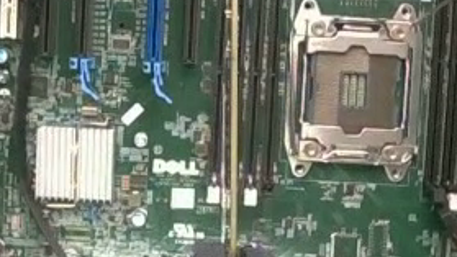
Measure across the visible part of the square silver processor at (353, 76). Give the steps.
Physical span ≈ 8.3 cm
Edges: (349, 162), (357, 18)
Span in pixels = √((357 - 349)² + (162 - 18)²) = 144 px
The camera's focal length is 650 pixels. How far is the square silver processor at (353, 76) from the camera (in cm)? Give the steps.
Distance from the camera = focal length × physical span / span in pixels = 650 × 8.3 / 144 = 37.5 cm
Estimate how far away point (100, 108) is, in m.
0.375
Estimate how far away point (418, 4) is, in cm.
37.2
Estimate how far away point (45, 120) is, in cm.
37.6
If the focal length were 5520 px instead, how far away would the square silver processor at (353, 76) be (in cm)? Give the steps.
Distance from the camera = focal length × physical span / span in pixels = 5520 × 8.3 / 144 = 318.2 cm
